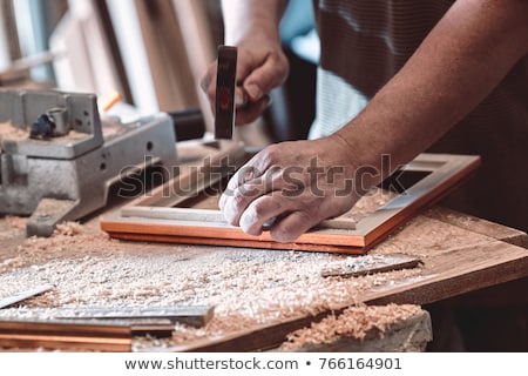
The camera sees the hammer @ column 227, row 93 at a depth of 159 cm.
